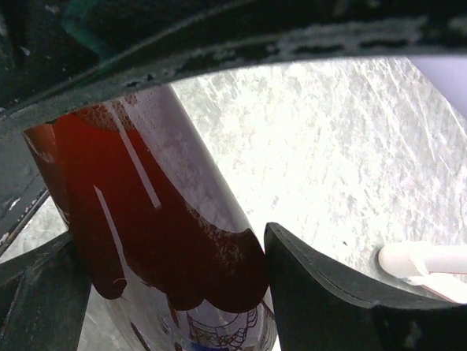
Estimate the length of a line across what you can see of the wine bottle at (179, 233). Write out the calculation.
True size ~ 5.6 cm
Endpoints: (90, 275), (239, 206)
Size in the image = sqrt((239 - 90)**2 + (275 - 206)**2) = 164 px
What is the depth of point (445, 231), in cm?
41.9
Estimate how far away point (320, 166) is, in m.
0.355
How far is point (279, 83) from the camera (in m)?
0.354
